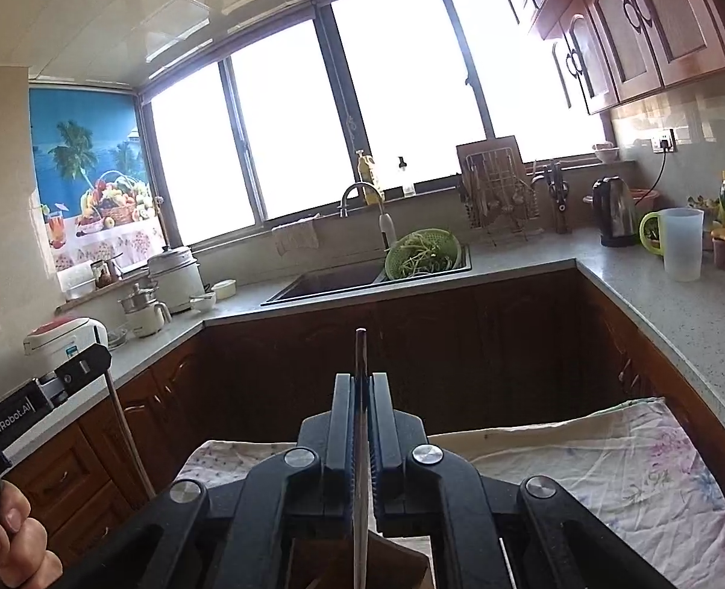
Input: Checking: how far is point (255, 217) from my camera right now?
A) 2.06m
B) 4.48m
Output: A)
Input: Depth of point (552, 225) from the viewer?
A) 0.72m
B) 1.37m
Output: B)
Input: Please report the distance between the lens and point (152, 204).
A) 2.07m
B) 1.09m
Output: A)
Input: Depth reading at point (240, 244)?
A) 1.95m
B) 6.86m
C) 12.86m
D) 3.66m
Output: A)
